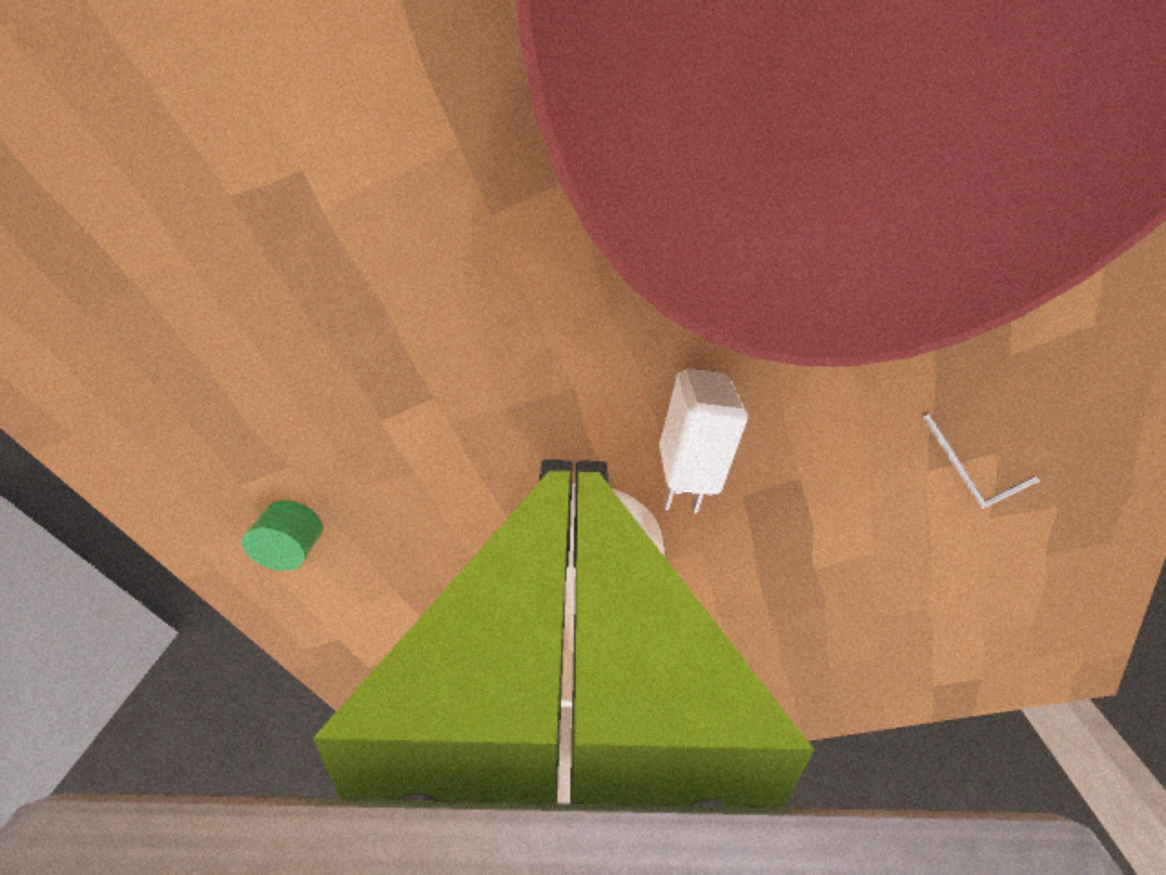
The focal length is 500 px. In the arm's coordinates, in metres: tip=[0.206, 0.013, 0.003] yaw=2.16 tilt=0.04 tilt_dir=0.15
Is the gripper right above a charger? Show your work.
Charger: pixel (700, 434)
Going straight down, the gripper lands at: (581, 358)
Error right in the picture ≈ 0.047 m
Error up in the picture ≈ -0.013 m
Picture right, in the arm's axes = (cos(yaw), sin(yaw)) = (cos(2.16), sin(2.16)) = (-0.556, 0.831)
Picture up, in the arm's axes = (-sin(yaw), cos(yaw)) = (-0.831, -0.556)
Move = error right × picture right + error up × picture up = 0.047 × (-0.556, 0.831) + (-0.013) × (-0.831, -0.556) = (-0.015, 0.046) m
Target = tip + move = (0.206, 0.013) + (-0.015, 0.046) = (0.191, 0.059) m
Distance to move = √((-0.015)² + 0.046²) = 0.048 m
Lined up (within 0.02 m)? 0.048 ≥ 0.02, so no
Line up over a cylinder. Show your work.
Cylinder: pixel (283, 535)
Going straight down, the gripper lands at: (581, 358)
Error right in the picture ≈ -0.140 m
Error up in the picture ≈ -0.089 m
Picture right, in the arm's axes = (cos(yaw), sin(yaw)) = (cos(2.16), sin(2.16)) = (-0.556, 0.831)
Picture up, in the arm's axes = (-sin(yaw), cos(yaw)) = (-0.831, -0.556)
Move = error right × picture right + error up × picture up = -0.140 × (-0.556, 0.831) + (-0.089) × (-0.831, -0.556) = (0.152, -0.067) m
Target = tip + move = (0.206, 0.013) + (0.152, -0.067) = (0.358, -0.054) m
Distance to move = √(0.152² + (-0.067)²) = 0.166 m
Lined up before the move (within 0.02 m)? 0.166 ≥ 0.02, so no
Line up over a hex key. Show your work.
Hex key: pixel (964, 473)
Going straight down, the gripper lands at: (581, 358)
Error right in the picture ≈ 0.181 m
Error up in the picture ≈ -0.049 m
Picture right, in the arm's axes = (cos(yaw), sin(yaw)) = (cos(2.16), sin(2.16)) = (-0.556, 0.831)
Picture up, in the arm's axes = (-sin(yaw), cos(yaw)) = (-0.831, -0.556)
Move = error right × picture right + error up × picture up = 0.181 × (-0.556, 0.831) + (-0.049) × (-0.831, -0.556) = (-0.060, 0.178) m
Target = tip + move = (0.206, 0.013) + (-0.060, 0.178) = (0.146, 0.191) m
Distance to move = √((-0.060)² + 0.178²) = 0.188 m
Lined up before the move (within 0.02 m)? 0.188 ≥ 0.02, so no
